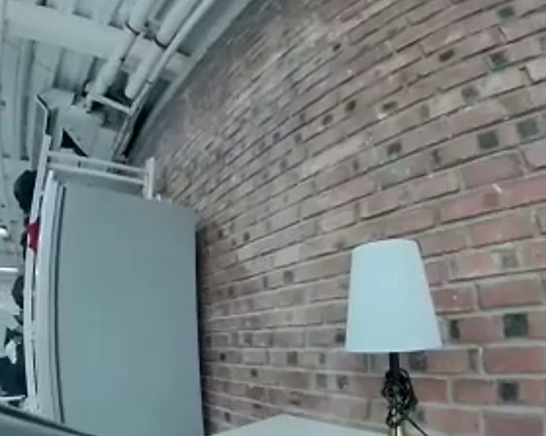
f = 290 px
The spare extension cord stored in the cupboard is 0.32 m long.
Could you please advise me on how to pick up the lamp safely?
Unplug it, then grip its stem.
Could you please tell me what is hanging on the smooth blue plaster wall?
The wall is actually red brick.
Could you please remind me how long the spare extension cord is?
The spare extension cord is 0.32 m long.
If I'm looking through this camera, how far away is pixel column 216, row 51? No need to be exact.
157cm.
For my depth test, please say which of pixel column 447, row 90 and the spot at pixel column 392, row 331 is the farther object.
Pixel column 447, row 90 is deeper.
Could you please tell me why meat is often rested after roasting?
To help it retain its juices.
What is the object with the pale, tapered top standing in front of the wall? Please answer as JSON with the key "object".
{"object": "lamp"}
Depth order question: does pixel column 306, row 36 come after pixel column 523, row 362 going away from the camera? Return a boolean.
true
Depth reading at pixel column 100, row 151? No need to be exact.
I'd say 241cm.
